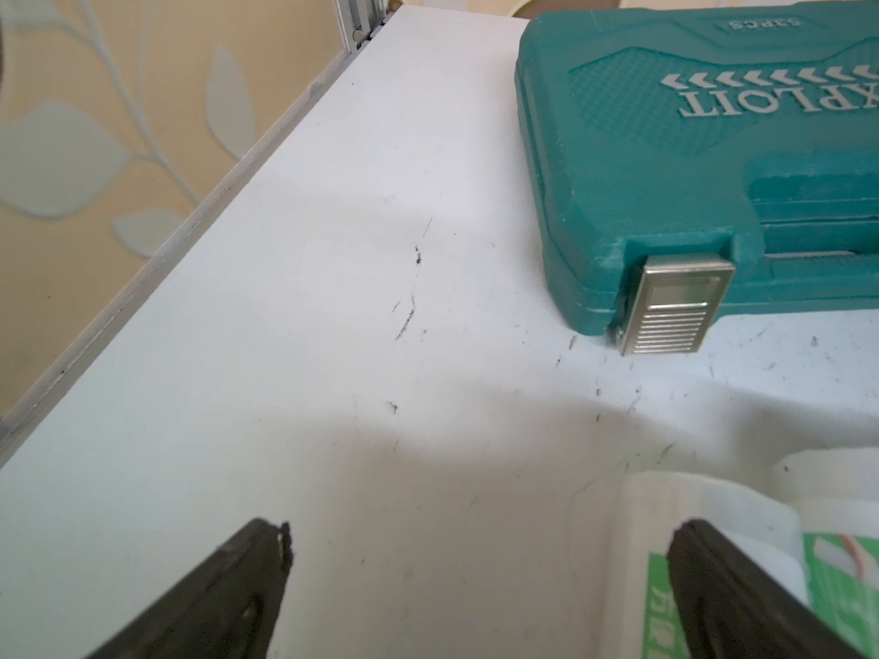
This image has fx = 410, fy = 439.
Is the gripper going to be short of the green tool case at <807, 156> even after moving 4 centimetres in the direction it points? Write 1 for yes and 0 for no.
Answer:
1
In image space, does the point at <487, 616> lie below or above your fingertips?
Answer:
below
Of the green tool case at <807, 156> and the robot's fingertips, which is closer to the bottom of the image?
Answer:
the robot's fingertips
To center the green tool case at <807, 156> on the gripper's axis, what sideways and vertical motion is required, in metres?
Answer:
0.133 metres to the right and 0.065 metres up
